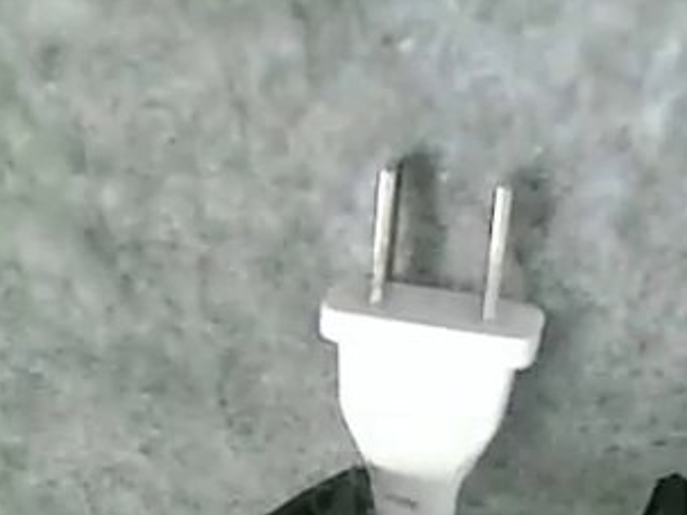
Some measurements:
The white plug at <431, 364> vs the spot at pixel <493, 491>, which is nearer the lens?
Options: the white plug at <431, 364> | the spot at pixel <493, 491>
the white plug at <431, 364>
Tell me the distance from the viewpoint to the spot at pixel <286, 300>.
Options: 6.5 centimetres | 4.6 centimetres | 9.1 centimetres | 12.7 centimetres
12.7 centimetres
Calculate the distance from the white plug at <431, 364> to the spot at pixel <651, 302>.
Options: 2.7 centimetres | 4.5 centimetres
2.7 centimetres
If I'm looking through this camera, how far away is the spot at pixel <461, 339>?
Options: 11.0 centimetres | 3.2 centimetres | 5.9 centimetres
11.0 centimetres
